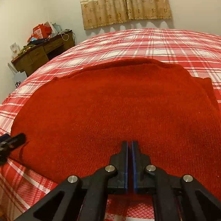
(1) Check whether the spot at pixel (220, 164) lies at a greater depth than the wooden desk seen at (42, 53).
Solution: no
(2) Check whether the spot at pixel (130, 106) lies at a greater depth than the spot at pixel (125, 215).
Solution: yes
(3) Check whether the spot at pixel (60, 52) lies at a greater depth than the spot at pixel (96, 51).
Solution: yes
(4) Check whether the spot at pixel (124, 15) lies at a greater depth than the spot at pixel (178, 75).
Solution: yes
